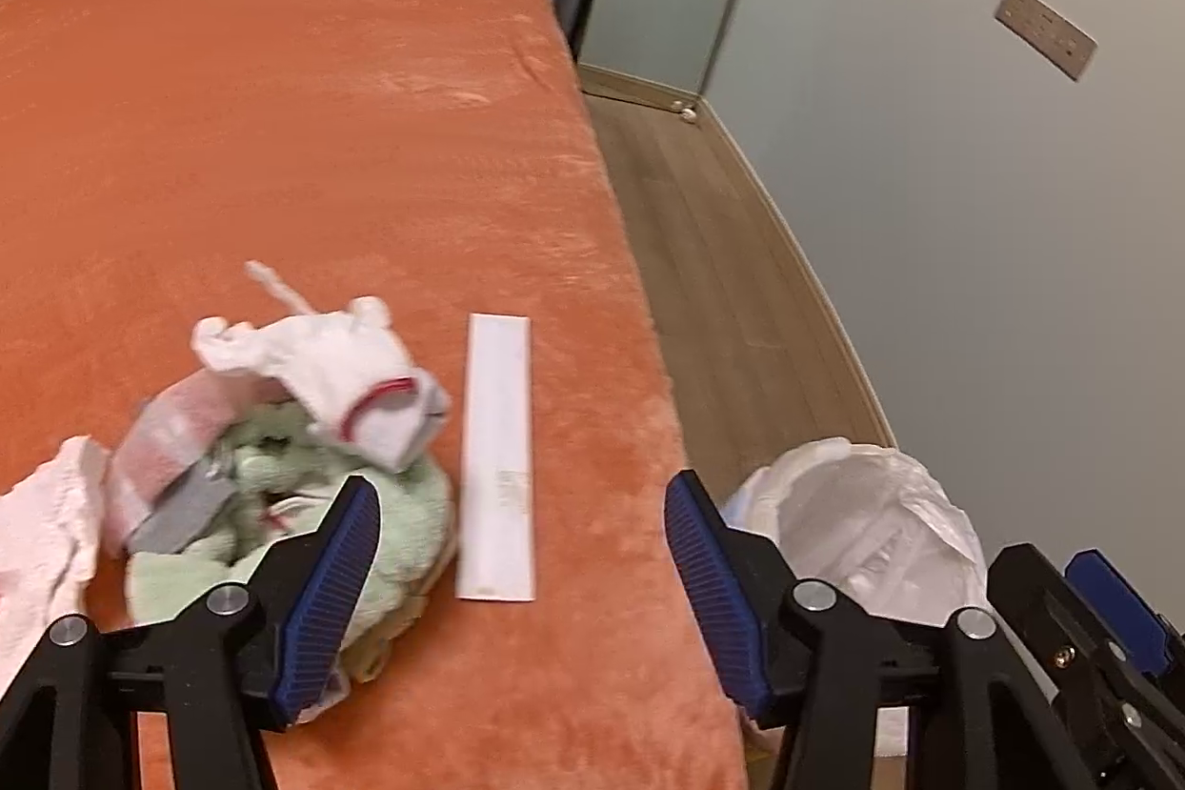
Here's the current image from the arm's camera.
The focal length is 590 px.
Were this image turned on its side counterclockwise, would the long white paper strip be shown above or below the crumpled white tissue? above
If both were the same real size, which would look bigger in the photo: the long white paper strip or the crumpled white tissue? the crumpled white tissue
Which side of the long white paper strip needs a block so the crumpled white tissue can't slide sideways into it, left or right, from the camera's view? left
